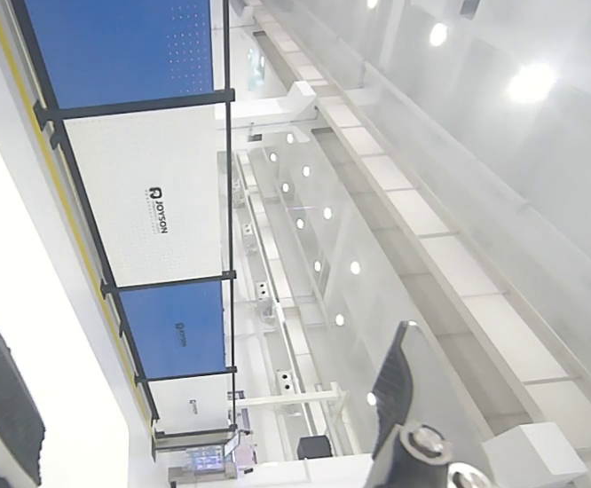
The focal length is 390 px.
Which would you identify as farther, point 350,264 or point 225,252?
point 350,264

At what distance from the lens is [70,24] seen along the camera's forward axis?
1.412 m

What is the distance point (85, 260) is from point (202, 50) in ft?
4.100

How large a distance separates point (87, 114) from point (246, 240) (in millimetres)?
4501

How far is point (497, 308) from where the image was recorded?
439.0cm

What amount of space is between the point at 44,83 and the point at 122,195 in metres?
0.590

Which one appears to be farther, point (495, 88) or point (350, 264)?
point (350, 264)

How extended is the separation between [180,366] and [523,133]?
369.2 centimetres

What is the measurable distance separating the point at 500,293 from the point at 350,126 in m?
2.680

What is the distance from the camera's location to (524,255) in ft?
14.498

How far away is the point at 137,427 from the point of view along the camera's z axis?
99.81 inches

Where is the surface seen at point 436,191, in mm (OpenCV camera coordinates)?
(1484, -552, 5231)

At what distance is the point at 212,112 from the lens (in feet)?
5.809

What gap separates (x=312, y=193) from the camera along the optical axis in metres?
6.422

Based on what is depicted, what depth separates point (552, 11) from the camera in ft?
13.108

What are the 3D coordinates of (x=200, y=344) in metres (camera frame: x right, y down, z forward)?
(-0.647, 0.688, 2.530)

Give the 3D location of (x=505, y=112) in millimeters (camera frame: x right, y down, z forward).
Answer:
(1791, -1160, 4449)

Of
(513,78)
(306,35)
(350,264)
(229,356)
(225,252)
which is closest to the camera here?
(225,252)

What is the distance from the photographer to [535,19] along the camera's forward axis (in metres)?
4.107

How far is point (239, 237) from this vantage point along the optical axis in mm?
6022

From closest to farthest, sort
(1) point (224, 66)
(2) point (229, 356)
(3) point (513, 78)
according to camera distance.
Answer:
(1) point (224, 66) → (2) point (229, 356) → (3) point (513, 78)

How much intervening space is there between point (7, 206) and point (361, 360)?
202.42 inches

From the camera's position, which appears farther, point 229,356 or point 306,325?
point 306,325
